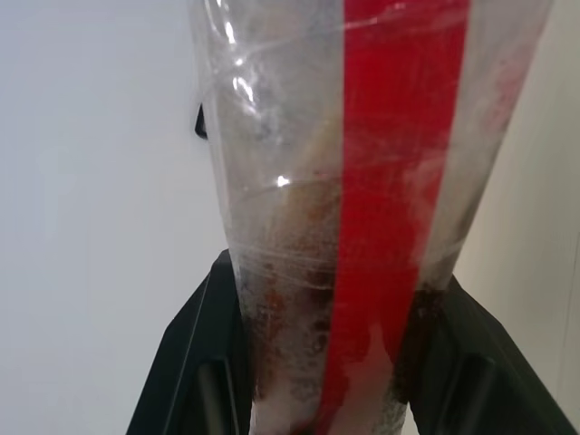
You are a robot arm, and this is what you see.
Work out how far the little dark red-brown drink @ (290, 299) is from pixel (267, 308). (in centimeters)
=> 0.5 centimeters.
How far is the little dark red-brown drink @ (290, 299) from where the picture was taken, in centimeters?
=> 6.2 centimeters.
From the camera, how far is pixel (298, 333), in centimeters?
=> 6.4 centimeters.
Along the viewing direction, how far away is pixel (384, 324), in centimeters?
=> 6.3 centimeters.
how far away is pixel (393, 350) from the camera in this shot
(in centimeters)
=> 6.5 centimeters.
